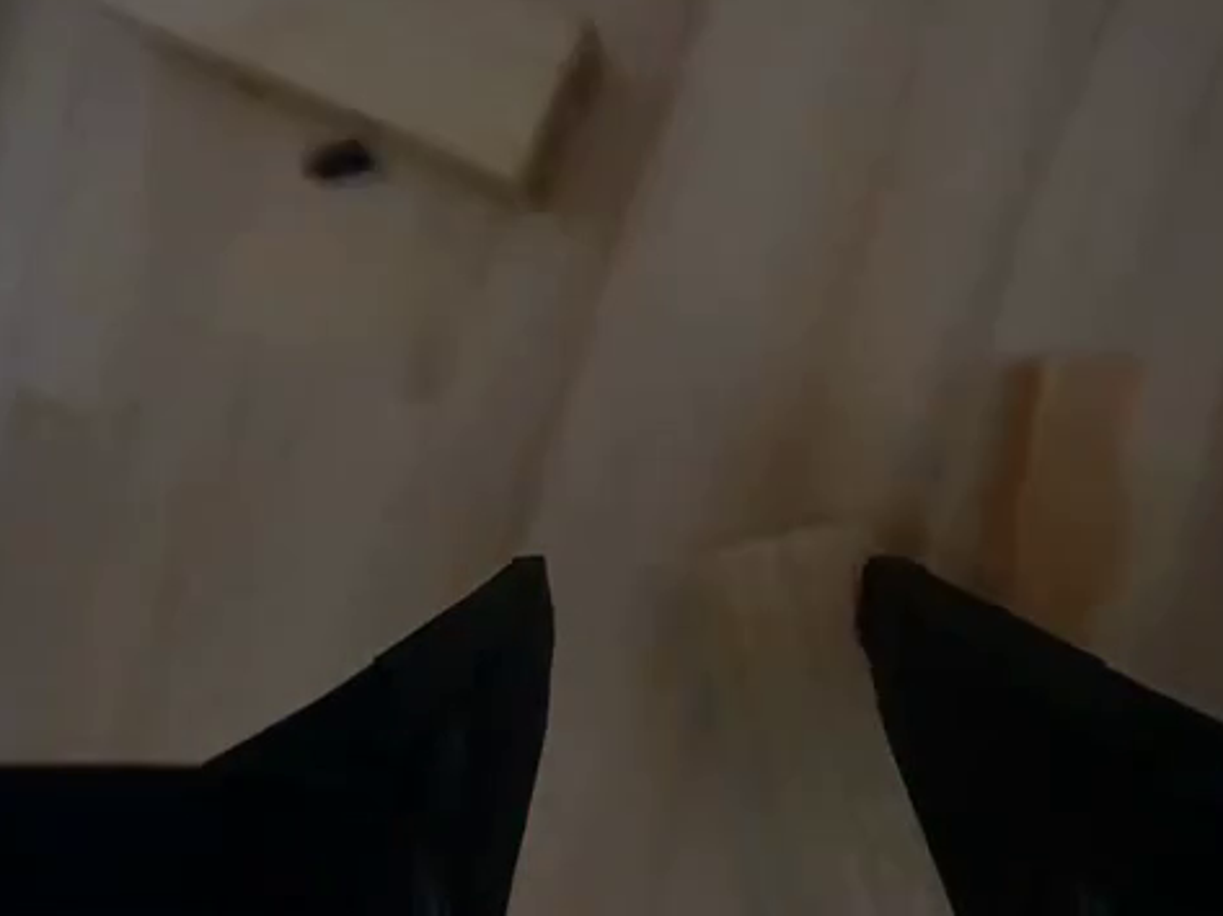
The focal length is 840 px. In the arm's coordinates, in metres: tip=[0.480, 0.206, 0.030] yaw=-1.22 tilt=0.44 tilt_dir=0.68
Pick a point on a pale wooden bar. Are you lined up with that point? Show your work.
Pale wooden bar: at (792, 606)
Spot straight below the gripper: (726, 593)
Gap right in the picture ≈ 0.010 m
Gap up in the picture ≈ -0.002 m
Picture right, in the arm's axes = (cos(yaw), sin(yaw)) = (cos(-1.22), sin(-1.22)) = (0.344, -0.939)
Picture up, in the arm's axes = (-sin(yaw), cos(yaw)) = (0.939, 0.344)
Move = gap right × picture right + gap up × picture up = 0.010 × (0.344, -0.939) + (-0.002) × (0.939, 0.344) = (0.002, -0.010) m
Goal = tip + move = (0.480, 0.206) + (0.002, -0.010) = (0.482, 0.196) m
Distance to move = √(0.002² + (-0.010)²) = 0.010 m
Lined up (within 0.02 m)? 0.010 < 0.02, so yes
